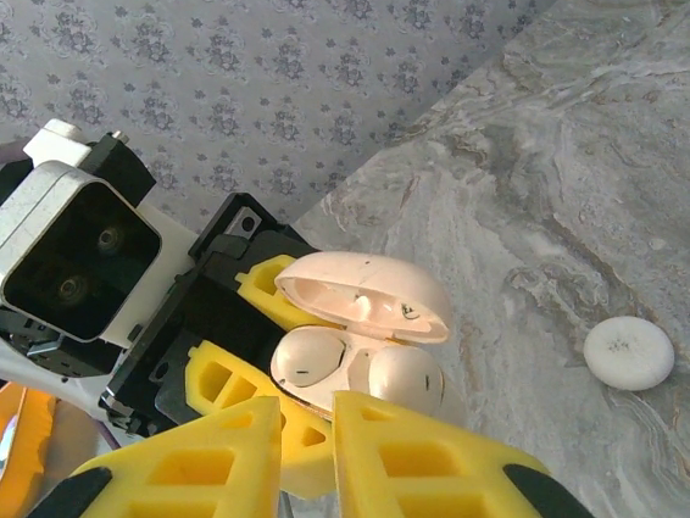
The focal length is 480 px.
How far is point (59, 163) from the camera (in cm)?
14.7
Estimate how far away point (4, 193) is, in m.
0.184
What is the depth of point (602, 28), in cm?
53.1
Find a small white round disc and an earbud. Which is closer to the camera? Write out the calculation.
Small white round disc: at (629, 351), depth ≈ 30.2 cm
Earbud: at (309, 354), depth ≈ 13.2 cm
Compare the depths: 13.2 < 30.2
Closer to the camera: earbud
